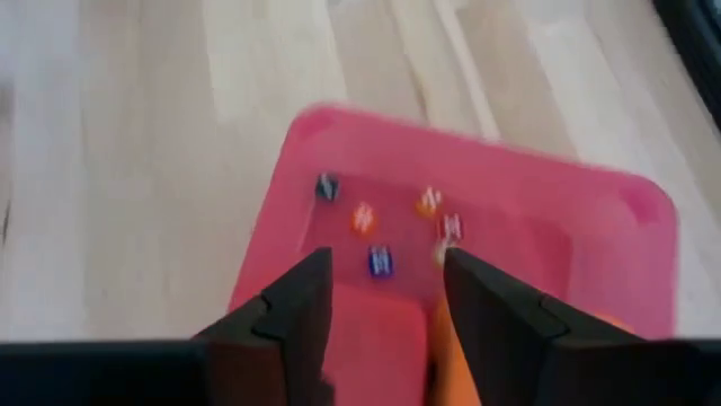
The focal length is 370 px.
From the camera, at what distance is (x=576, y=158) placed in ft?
0.803

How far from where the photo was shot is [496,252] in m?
0.229

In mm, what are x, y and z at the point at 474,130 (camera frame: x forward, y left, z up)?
(252, -80, 51)

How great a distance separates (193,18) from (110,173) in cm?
13.4

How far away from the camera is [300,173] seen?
0.246 meters

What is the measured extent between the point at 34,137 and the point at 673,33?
47.1cm

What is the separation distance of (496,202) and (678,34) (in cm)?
19.3

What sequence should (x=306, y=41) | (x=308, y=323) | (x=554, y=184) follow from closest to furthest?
1. (x=308, y=323)
2. (x=554, y=184)
3. (x=306, y=41)

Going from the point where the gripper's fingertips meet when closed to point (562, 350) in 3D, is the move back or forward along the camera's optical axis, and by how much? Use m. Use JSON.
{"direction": "back", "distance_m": 0.054}

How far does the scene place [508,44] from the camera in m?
0.271

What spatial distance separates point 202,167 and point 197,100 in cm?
5.2

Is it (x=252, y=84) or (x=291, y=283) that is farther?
(x=252, y=84)

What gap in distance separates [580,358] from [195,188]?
0.790 feet

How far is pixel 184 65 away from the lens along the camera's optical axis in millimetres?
271

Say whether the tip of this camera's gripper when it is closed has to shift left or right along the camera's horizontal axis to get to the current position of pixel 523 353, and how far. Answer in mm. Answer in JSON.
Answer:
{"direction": "right", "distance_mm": 19}

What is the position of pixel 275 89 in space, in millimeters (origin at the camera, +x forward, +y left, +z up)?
(264, 61, 82)

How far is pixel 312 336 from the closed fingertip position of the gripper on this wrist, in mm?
38

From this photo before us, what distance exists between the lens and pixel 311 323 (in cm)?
7.8

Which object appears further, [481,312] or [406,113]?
[406,113]

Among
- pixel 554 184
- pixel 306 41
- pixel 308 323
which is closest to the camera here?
pixel 308 323

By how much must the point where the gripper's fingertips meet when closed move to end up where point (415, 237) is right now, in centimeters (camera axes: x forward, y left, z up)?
(12.3, -2.5, -0.3)

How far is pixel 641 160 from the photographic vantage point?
0.799 ft

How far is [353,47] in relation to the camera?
27.2 centimetres

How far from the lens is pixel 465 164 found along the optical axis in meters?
0.245

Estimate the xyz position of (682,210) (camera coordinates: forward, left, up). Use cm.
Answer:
(23.4, -20.9, -0.4)

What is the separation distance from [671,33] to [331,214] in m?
0.285
